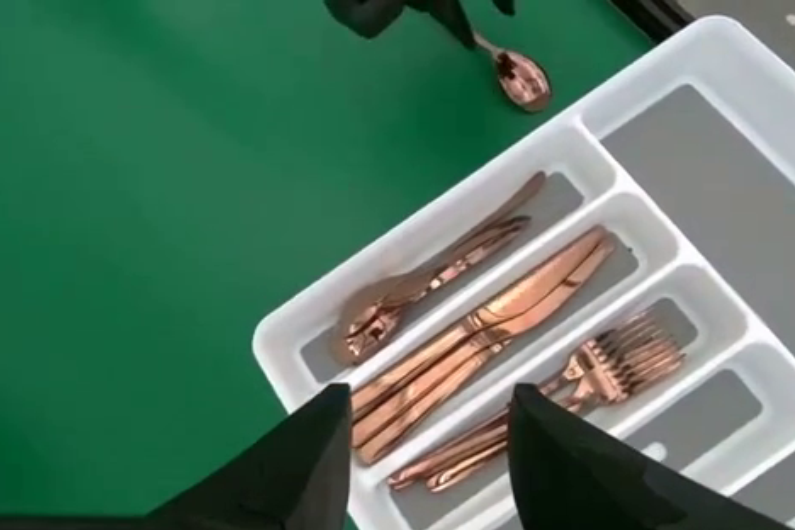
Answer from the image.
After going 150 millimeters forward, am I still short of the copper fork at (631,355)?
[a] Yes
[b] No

a

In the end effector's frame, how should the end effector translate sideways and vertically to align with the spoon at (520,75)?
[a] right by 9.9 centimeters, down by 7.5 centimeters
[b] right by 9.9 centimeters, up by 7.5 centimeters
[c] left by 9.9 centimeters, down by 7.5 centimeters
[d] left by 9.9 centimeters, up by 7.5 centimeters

b

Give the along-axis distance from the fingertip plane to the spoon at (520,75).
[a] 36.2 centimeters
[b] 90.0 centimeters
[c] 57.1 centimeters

a

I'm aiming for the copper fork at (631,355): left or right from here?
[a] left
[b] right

b

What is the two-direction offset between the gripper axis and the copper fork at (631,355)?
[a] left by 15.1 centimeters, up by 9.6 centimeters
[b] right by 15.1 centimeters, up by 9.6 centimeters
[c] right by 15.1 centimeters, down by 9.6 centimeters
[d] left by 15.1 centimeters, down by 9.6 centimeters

c

